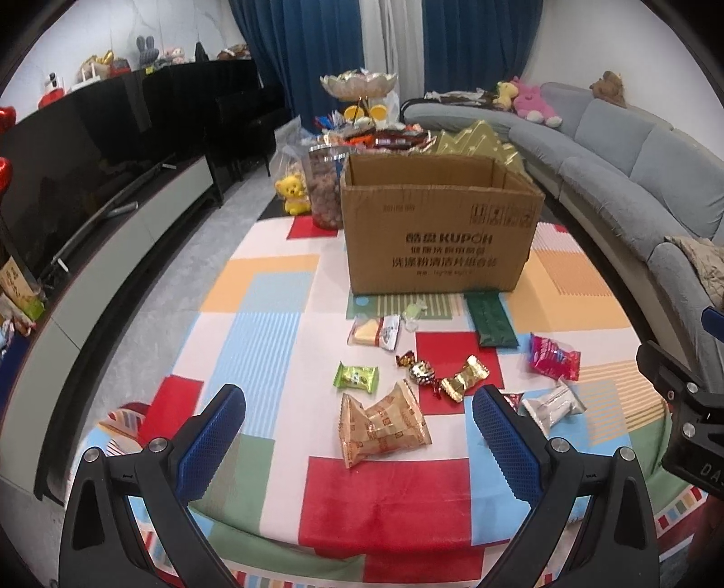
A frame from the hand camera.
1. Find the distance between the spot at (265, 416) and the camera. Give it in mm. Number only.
266
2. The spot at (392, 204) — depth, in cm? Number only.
26.4
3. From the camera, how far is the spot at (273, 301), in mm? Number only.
382
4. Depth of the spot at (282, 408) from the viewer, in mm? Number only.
272
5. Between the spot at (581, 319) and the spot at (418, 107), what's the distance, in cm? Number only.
196.6
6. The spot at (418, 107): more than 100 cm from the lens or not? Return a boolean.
true
